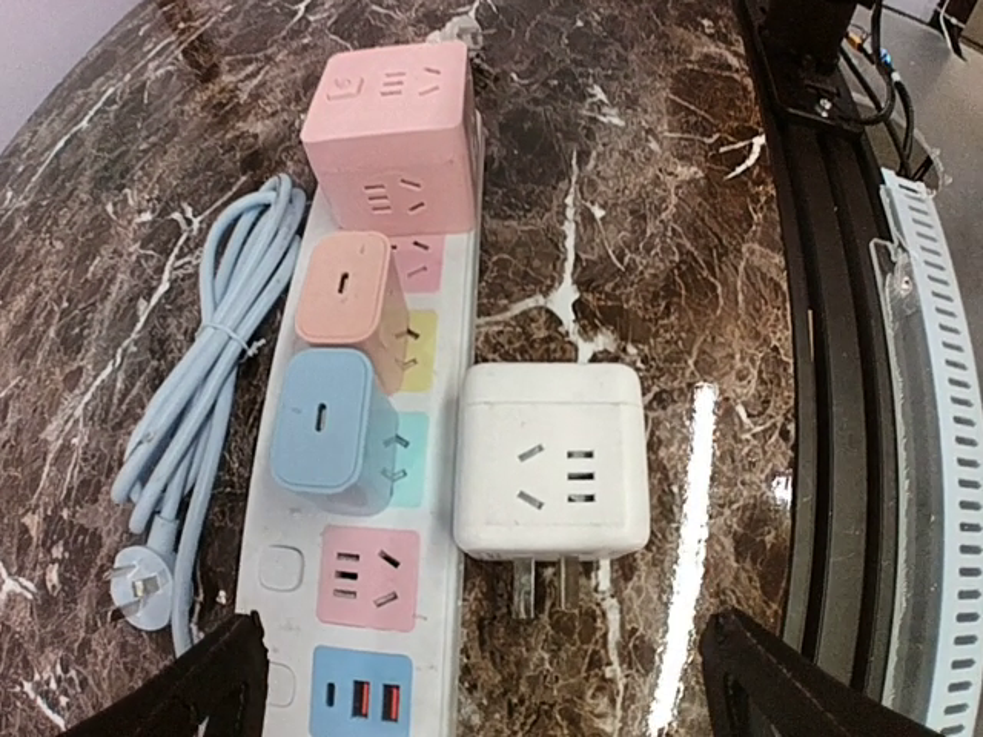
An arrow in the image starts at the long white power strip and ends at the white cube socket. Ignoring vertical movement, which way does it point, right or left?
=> right
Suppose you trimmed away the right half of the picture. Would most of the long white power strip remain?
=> yes
